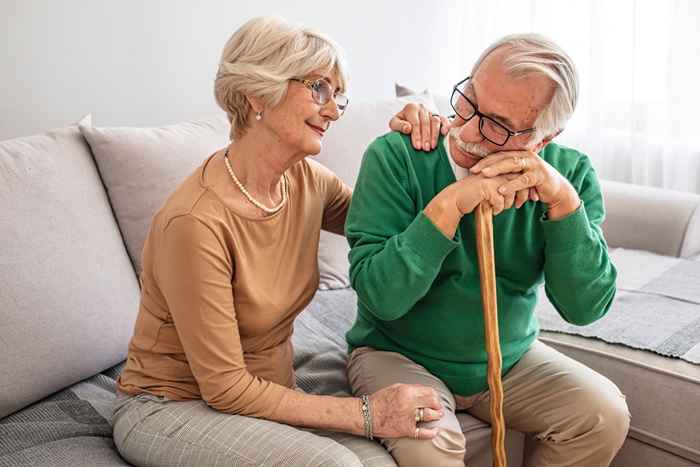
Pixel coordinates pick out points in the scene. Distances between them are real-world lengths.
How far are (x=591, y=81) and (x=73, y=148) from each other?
1927mm

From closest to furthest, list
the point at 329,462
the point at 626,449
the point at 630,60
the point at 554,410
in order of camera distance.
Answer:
the point at 329,462 < the point at 554,410 < the point at 626,449 < the point at 630,60

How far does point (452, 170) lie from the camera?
1.56m

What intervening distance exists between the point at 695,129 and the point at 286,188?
1835 mm

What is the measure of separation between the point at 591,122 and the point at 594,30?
331 mm

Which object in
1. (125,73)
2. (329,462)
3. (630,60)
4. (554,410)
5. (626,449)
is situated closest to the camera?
(329,462)

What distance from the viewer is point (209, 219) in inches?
54.4

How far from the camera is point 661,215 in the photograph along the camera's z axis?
2406mm

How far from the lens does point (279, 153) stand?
4.81ft

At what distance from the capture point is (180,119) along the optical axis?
252 cm

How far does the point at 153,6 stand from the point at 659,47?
67.0 inches

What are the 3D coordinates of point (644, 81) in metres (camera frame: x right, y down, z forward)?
(1.03, -0.53, 2.90)

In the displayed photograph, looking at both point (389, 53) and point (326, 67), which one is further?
point (389, 53)

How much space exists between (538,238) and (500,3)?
1881 millimetres

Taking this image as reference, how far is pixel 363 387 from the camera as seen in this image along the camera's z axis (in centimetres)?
159

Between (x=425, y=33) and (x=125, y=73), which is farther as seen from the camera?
(x=425, y=33)

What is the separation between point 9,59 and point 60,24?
0.55 ft

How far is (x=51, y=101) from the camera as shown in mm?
2244

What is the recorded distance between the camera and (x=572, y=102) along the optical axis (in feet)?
4.67

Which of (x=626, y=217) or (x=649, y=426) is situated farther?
(x=626, y=217)

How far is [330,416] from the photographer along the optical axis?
1.44 meters

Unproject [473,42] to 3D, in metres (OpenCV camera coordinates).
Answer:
(0.49, -0.76, 3.29)

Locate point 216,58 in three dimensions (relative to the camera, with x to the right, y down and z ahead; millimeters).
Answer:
(-411, -539, 2547)
